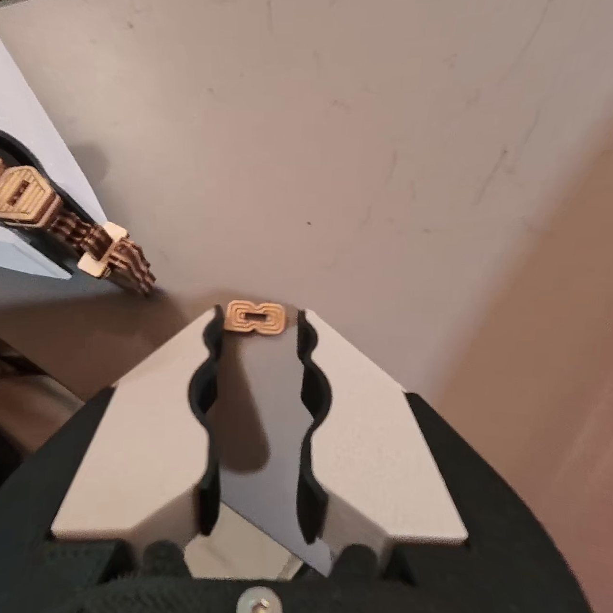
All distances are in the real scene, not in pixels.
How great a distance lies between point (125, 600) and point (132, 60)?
19.7 centimetres

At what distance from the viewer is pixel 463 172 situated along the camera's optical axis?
0.176 metres

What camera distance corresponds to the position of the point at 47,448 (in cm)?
6.9

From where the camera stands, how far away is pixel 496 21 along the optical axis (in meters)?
0.189

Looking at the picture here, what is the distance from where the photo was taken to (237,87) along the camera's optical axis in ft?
0.565

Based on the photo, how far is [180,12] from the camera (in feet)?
0.575

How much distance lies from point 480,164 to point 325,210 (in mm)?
67

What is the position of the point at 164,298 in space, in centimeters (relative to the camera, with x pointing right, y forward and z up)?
(-6.0, 15.3, 0.3)

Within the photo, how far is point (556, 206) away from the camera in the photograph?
0.178m

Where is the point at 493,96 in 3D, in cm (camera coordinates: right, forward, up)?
(7.5, 18.3, 8.6)

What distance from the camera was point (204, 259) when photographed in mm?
158

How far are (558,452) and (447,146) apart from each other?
0.132 meters

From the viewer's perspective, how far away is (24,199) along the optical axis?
0.114 meters

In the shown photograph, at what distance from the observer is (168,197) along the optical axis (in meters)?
0.161

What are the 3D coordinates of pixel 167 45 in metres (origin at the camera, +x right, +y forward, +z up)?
(-0.062, 0.172, 0.111)

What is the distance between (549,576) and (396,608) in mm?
26
